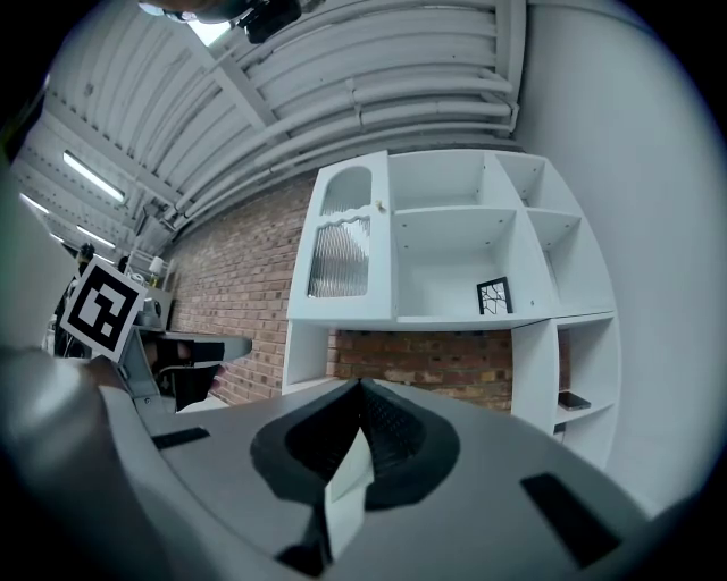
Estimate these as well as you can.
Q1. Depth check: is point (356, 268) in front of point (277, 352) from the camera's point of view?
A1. yep

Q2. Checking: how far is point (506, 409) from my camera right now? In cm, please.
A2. 45.4 cm or so.

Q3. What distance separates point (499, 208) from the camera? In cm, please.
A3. Point (499, 208) sits about 39.5 cm away.

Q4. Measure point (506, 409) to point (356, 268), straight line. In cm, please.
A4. roughly 74.6 cm

